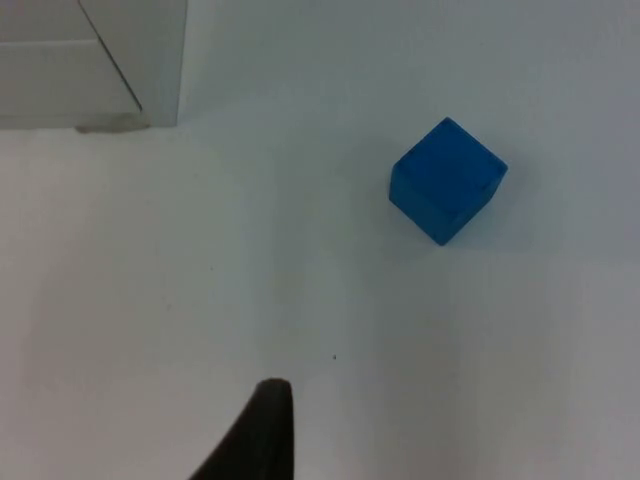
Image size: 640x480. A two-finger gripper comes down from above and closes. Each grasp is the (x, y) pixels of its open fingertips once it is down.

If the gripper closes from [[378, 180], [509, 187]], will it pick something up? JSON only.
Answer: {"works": true}

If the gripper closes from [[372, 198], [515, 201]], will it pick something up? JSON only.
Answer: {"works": true}

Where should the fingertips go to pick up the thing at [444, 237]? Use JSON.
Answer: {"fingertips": [[385, 227], [497, 149]]}

